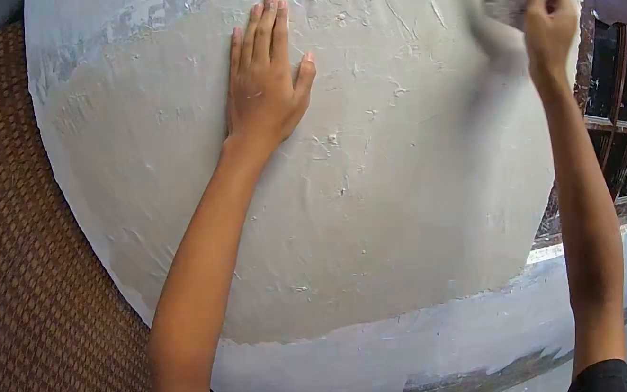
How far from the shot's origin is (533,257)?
510 mm

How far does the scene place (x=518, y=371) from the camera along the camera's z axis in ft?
3.034

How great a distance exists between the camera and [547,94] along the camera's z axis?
21.5 cm

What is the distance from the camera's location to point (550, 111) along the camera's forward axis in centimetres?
22.1

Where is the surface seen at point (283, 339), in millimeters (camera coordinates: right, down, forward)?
(-78, 327, 611)

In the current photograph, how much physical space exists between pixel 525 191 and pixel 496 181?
7.2 cm

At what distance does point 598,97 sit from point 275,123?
24.16 inches

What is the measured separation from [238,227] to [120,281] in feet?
1.408

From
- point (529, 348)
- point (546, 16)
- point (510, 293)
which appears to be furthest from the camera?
point (529, 348)

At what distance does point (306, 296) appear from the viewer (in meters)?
0.522

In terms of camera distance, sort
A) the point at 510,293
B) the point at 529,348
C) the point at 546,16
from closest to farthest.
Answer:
the point at 546,16 < the point at 510,293 < the point at 529,348

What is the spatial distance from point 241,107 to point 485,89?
0.308m

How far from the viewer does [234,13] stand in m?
0.280

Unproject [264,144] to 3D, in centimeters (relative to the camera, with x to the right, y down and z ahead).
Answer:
(-5.1, -5.2, 29.2)

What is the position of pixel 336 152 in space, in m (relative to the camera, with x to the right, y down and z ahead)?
(0.029, -0.056, 0.374)

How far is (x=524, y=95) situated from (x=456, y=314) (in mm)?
503

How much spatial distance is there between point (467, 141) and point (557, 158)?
0.148m

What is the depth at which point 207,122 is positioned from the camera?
1.146 ft

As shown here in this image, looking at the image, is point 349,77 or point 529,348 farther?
point 529,348

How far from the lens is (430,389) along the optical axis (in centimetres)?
87.3

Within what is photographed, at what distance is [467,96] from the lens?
32.8 centimetres
